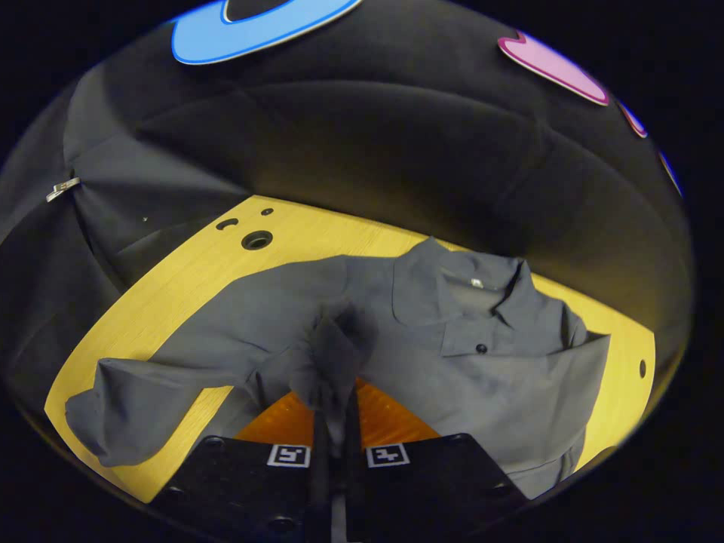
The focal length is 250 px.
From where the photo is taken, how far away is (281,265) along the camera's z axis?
1.082 ft

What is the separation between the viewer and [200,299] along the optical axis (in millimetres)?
268

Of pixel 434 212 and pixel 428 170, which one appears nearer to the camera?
pixel 428 170

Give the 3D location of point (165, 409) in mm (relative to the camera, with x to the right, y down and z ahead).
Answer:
(-199, 165, 147)

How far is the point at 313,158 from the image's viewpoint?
1.052 ft

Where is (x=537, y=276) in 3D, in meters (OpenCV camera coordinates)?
(0.309, 0.007, 0.340)

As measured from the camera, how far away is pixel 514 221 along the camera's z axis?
0.923 feet

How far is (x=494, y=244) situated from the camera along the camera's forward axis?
34.1 centimetres

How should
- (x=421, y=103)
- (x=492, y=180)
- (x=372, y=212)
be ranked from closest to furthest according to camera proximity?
(x=421, y=103)
(x=492, y=180)
(x=372, y=212)

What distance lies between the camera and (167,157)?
0.36m

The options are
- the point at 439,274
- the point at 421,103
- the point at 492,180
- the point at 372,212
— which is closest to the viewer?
the point at 421,103

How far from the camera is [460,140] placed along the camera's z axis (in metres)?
0.21

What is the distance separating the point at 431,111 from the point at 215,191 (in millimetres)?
488

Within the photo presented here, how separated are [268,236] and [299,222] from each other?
0.07m

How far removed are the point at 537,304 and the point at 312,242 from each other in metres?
0.37

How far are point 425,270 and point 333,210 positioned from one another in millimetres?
227

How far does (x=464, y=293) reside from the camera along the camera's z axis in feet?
0.98

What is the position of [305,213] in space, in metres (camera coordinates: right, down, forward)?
(-0.104, -0.125, 0.435)

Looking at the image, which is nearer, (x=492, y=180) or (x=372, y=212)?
(x=492, y=180)

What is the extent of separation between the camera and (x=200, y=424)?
0.497 ft

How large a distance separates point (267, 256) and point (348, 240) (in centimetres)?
12.9

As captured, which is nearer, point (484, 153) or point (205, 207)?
point (484, 153)

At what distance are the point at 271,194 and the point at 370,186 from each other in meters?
0.23
